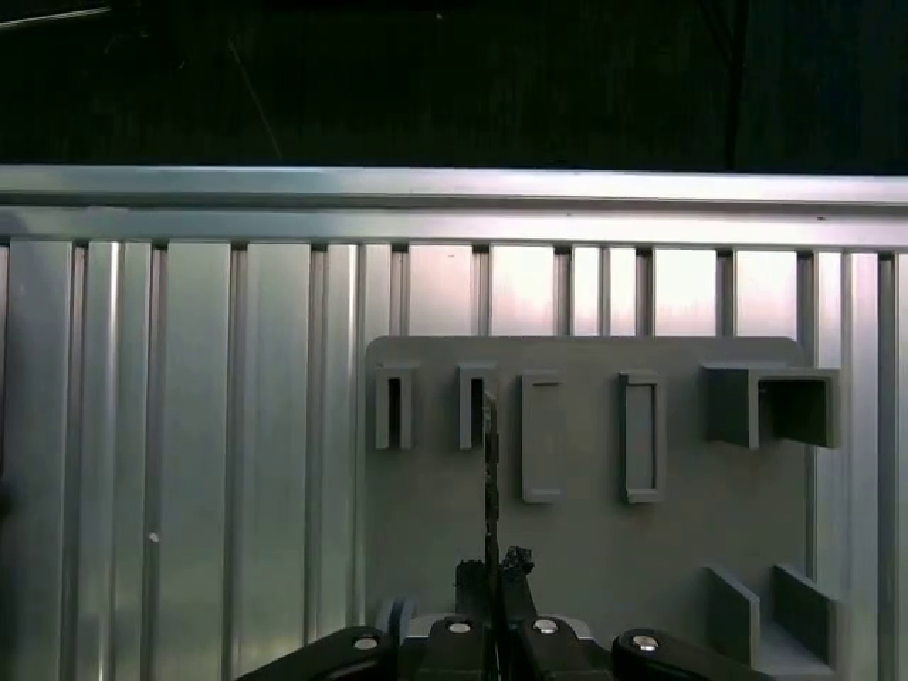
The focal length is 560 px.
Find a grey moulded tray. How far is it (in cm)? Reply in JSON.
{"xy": [654, 464], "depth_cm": 25.2}
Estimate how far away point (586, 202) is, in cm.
27.3
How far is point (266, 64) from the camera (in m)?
1.102
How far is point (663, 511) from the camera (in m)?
0.263
